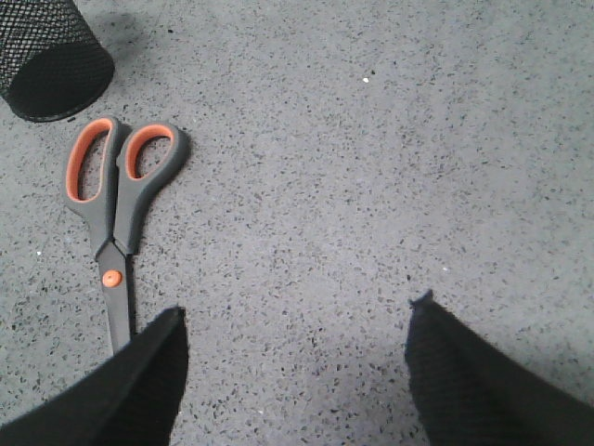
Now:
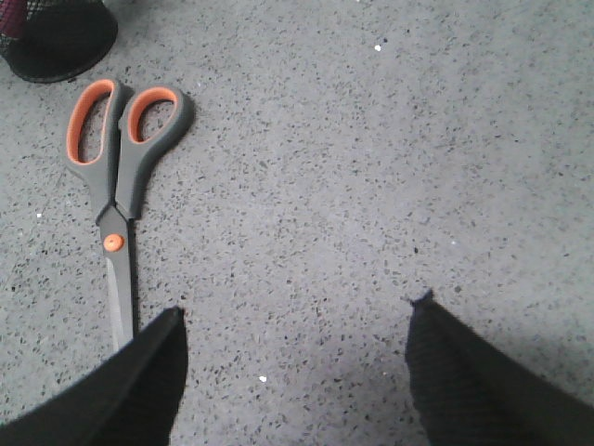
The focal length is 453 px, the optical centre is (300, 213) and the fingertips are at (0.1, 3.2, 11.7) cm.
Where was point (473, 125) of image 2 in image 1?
[460, 153]
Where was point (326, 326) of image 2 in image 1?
[322, 356]
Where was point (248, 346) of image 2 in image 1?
[245, 378]
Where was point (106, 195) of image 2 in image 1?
[104, 231]
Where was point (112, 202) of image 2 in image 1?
[111, 238]
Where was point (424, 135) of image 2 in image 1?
[413, 163]
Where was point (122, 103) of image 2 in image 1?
[119, 141]
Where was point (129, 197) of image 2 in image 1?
[127, 233]
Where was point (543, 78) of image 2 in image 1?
[526, 105]
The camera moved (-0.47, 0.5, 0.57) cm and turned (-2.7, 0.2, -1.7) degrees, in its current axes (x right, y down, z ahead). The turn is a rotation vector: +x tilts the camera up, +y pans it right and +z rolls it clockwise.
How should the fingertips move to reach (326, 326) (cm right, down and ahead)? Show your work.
Match in image 1: (322, 356)
Lens distortion: small
Corrected for the turn = (322, 356) rotated by (2.7, -0.2, 1.7) degrees = (316, 333)
Disparity in x = 316 - 326 = -10 px
Pixels from centre = 316 - 300 = 16 px
Depth = (focal length · move right - pixels from centre · move ahead) / disparity = (453 · (-0.47) - 16 · 0.57) / (-10) = (-212.91 - 9.12) / (-10) = -222.03 / (-10) = 22.2 cm
Right of the camera = (x - centre x) · depth / focal length = (326 - 300) · 22.2 / 453 = 1.3 cm
Down from the camera = (y - centre y) · depth / focal length = (326 - 213) · 22.2 / 453 = 5.5 cm
Offset = (right, down, depth) - fingertips = (1.3, 5.5, 22.2) - (0.1, 3.2, 11.7) = (1.2, 2.3, 10.5) cm
Between the fingers? no
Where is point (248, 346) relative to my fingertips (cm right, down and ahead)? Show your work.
Match in image 1: (245, 378)
Lens distortion: small
Corrected for the turn = (245, 378) rotated by (2.7, -0.2, 1.7) degrees = (240, 353)
Disparity in x = 240 - 248 = -8 px, too small to triangulate
Depth ≈ 21.9 cm
Right of the camera = (x - centre x) · depth / focal length = (248 - 300) · 21.9 / 453 = -2.5 cm
Down from the camera = (y - centre y) · depth / focal length = (346 - 213) · 21.9 / 453 = 6.4 cm
Offset = (right, down, depth) - fingertips = (-2.5, 6.4, 21.9) - (0.1, 3.2, 11.7) = (-2.6, 3.2, 10.2) cm
Between the fingers? no
